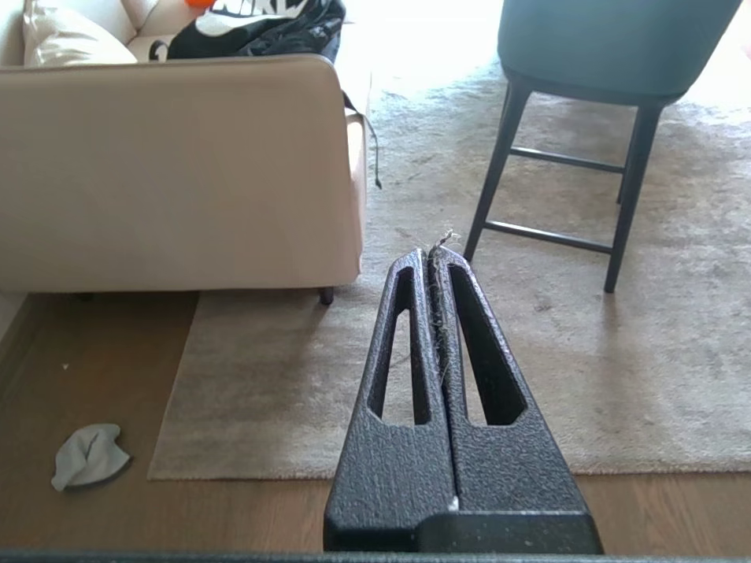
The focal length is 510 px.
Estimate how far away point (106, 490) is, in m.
1.03
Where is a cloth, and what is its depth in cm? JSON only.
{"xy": [89, 454], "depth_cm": 103.1}
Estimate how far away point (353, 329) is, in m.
1.25
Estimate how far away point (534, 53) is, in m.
0.94
